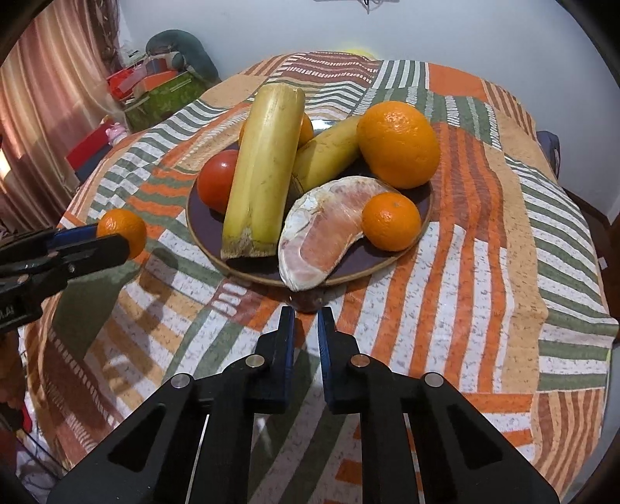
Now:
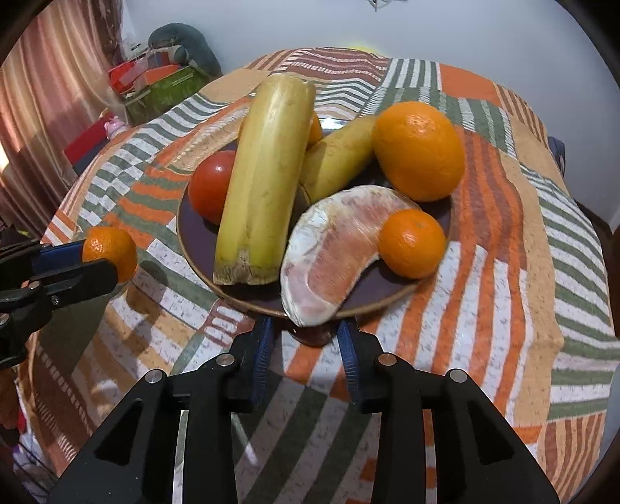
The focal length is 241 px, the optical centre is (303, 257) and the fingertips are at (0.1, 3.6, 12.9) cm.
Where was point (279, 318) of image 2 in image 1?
[278, 286]
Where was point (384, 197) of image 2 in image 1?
[367, 186]
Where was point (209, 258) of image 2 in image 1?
[216, 241]
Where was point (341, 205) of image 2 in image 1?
[330, 193]
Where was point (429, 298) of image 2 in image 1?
[411, 270]
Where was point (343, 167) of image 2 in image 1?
[332, 161]
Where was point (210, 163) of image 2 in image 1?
[215, 161]
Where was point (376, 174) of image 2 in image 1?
[363, 167]
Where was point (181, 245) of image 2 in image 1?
[191, 232]
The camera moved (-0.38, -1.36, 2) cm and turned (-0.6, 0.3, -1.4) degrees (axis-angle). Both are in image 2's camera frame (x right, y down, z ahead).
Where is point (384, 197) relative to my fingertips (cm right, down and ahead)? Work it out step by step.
In image 1: (367, 186)
Lens distortion: small
Without the rotation = (367, 186) rotated by (0.6, -0.3, 1.4) degrees = (368, 185)
Parallax in x = 368 - 384 = -16 px
Pixels from centre = 368 - 303 = 65 px
Depth = (focal length × move right - pixels from centre × move ahead) / parallax = (241 × (-0.38) - 65 × 2) / (-16) = (-91.58 - 130) / (-16) = -221.58 / (-16) = 13.8 cm
Right of the camera ≈ 5.0 cm
Down from the camera ≈ -3.6 cm
From the fingertips = (right, down, depth) - fingertips = (5.0, -3.6, 13.8) - (0.1, 3.6, 12.9) = (4.9, -7.2, 0.9) cm
Is that point where the fingertips would close? no
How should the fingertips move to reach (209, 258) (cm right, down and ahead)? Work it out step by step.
In image 1: (216, 241)
Lens distortion: small
Without the rotation = (216, 241) rotated by (0.6, -0.3, 1.4) degrees = (215, 236)
Parallax in y = 236 - 258 = -22 px
Pixels from centre = 236 - 257 = -21 px
Depth = (focal length × move down - pixels from centre × move ahead) / parallax = (241 × (-1.36) - (-21) × 2) / (-22) = (-327.76 - (-42)) / (-22) = -285.76 / (-22) = 13.0 cm
Right of the camera ≈ -5.4 cm
Down from the camera ≈ 0.1 cm
From the fingertips = (right, down, depth) - fingertips = (-5.4, 0.1, 13.0) - (0.1, 3.6, 12.9) = (-5.5, -3.5, 0.1) cm
Is that point where the fingertips would close? no
